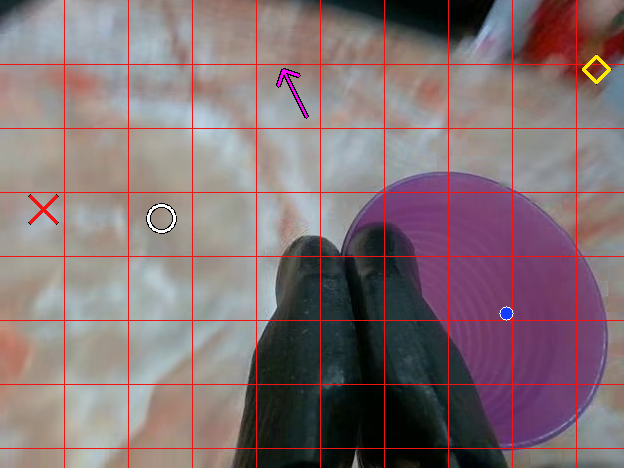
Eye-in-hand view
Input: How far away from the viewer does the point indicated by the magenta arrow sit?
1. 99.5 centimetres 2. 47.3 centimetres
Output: 2
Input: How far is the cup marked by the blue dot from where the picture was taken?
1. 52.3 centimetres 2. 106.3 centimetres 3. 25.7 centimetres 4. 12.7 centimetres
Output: 4
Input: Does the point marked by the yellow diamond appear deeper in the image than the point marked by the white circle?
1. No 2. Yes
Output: 2
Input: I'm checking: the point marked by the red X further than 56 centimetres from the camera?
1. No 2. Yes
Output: 1
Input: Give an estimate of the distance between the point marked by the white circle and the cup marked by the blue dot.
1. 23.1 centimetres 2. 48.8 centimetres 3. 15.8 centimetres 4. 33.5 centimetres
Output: 1
